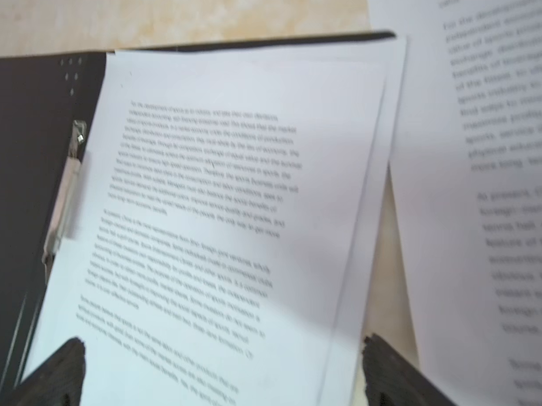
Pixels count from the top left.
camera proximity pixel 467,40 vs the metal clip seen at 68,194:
pixel 467,40
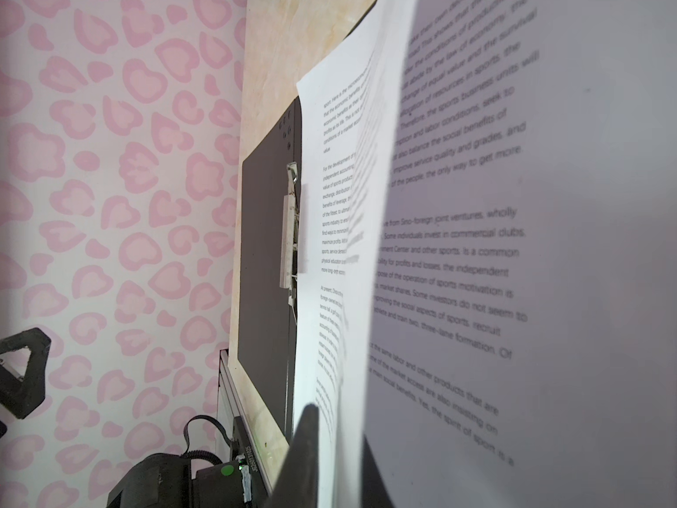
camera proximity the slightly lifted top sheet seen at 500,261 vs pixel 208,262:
slightly lifted top sheet seen at 500,261
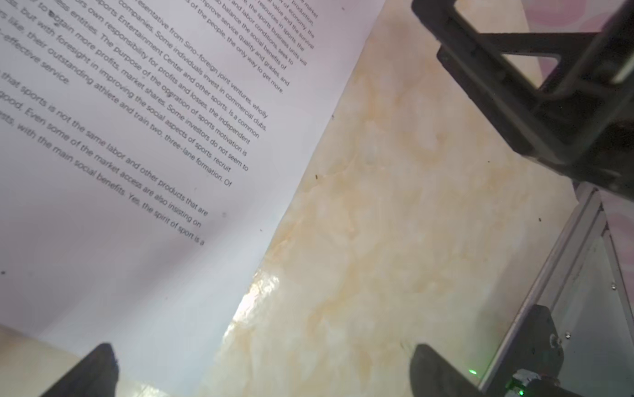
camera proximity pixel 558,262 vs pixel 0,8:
pixel 0,8
